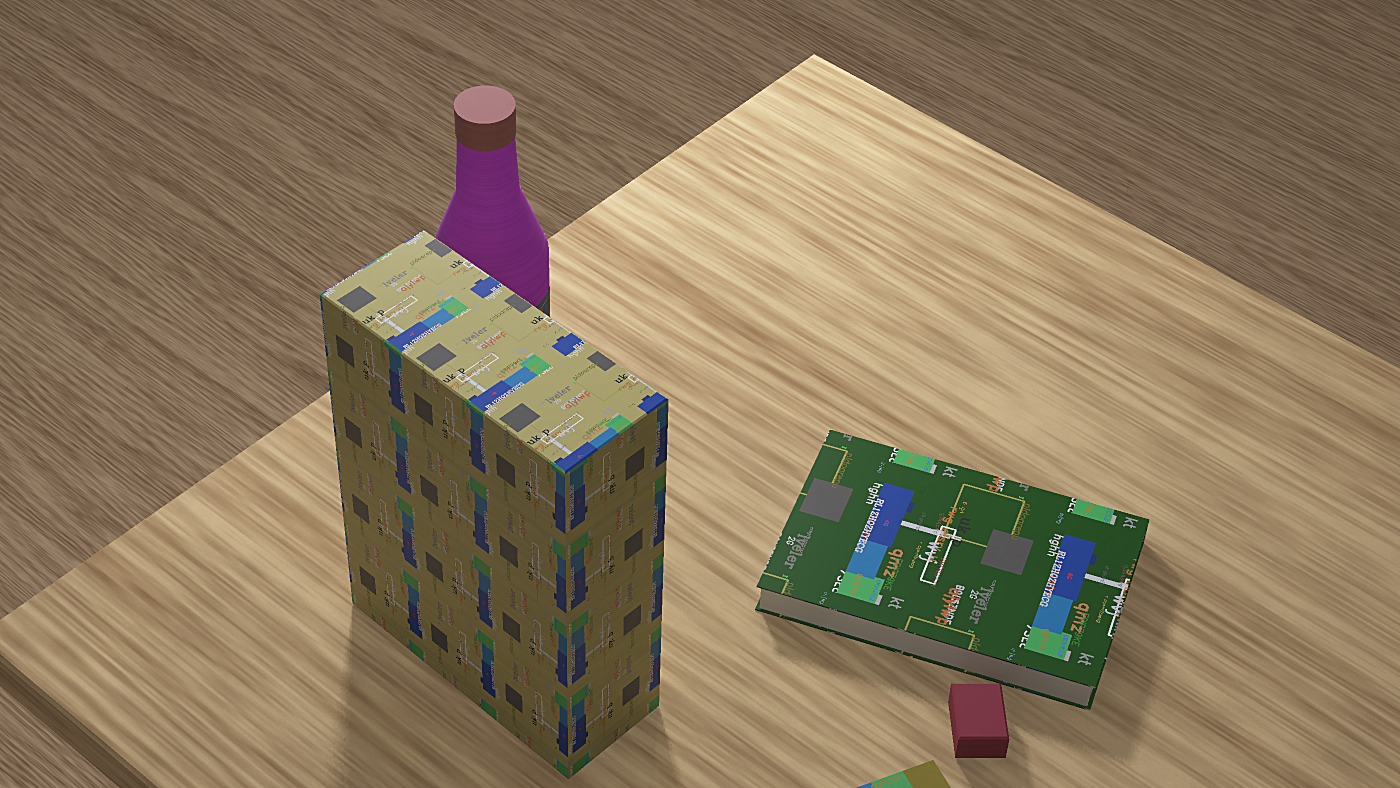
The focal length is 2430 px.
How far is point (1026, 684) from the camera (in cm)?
122.6
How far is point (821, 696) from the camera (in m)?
1.221
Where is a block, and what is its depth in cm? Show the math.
Position in the image: (978, 720)
Opposite edges: (978, 683), (978, 757)
Size in pixels = 757 - 683 = 74 px
Actual size: about 3.7 cm
Depth = focal length * actual size / size in pixels = 2430 * 3.7 / 74 = 121.5 cm
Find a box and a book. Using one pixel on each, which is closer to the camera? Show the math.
Box: pixel (500, 497), depth: about 108.0 cm
Book: pixel (955, 568), depth: about 126.0 cm
Compare the depths: 108.0 < 126.0
Answer: box
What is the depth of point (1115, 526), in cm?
128.4
